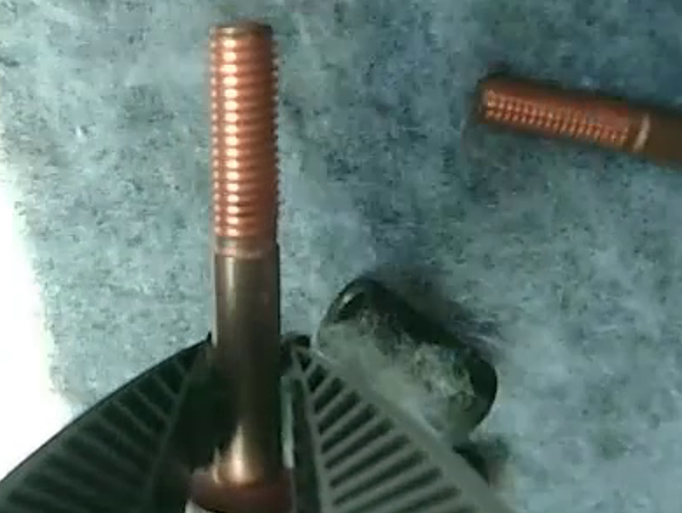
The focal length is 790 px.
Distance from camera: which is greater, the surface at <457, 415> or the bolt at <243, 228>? the surface at <457, 415>
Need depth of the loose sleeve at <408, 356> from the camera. 0.163 m
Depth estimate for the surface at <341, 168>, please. 0.157 m
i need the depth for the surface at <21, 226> 0.159 m
